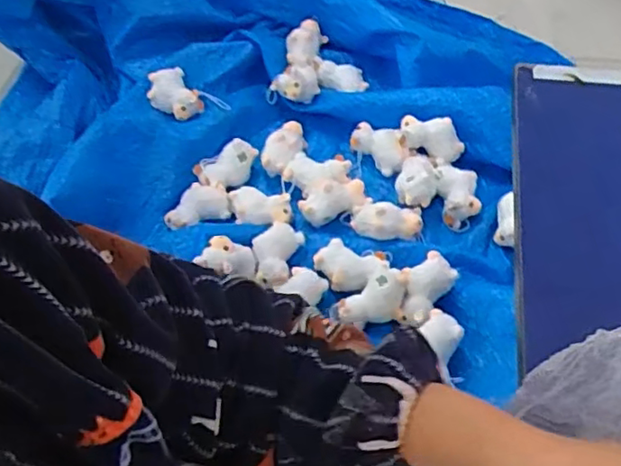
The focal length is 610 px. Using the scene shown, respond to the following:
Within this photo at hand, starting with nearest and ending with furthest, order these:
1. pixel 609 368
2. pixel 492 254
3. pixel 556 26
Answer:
pixel 609 368, pixel 492 254, pixel 556 26

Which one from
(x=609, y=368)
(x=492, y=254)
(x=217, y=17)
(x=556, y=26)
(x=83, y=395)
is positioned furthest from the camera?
(x=556, y=26)

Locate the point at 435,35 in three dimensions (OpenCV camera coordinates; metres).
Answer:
(0.246, -0.387, 1.194)

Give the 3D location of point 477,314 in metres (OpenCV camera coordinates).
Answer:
(0.264, 0.128, 0.966)

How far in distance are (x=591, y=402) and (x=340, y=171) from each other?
801 mm

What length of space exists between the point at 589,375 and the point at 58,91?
1.103m

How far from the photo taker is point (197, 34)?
1210 millimetres

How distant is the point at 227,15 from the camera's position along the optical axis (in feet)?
3.935

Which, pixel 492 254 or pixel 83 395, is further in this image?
pixel 492 254

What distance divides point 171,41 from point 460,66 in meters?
0.575

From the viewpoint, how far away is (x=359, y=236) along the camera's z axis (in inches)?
41.68

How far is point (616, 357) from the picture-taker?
0.341 metres

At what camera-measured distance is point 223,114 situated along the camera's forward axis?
1125mm

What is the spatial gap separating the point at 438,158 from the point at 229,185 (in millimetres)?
383

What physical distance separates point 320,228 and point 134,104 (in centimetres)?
41.4

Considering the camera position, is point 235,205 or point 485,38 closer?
point 235,205

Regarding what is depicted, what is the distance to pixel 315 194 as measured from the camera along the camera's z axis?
107.1 centimetres

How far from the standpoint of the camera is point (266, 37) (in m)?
1.237

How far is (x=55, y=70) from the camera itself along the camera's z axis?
3.976ft

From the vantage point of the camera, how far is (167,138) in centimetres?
107.8

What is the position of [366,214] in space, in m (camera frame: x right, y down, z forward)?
(0.096, -0.031, 1.044)

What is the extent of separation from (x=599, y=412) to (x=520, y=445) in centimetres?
8.2

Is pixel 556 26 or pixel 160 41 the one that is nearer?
pixel 160 41
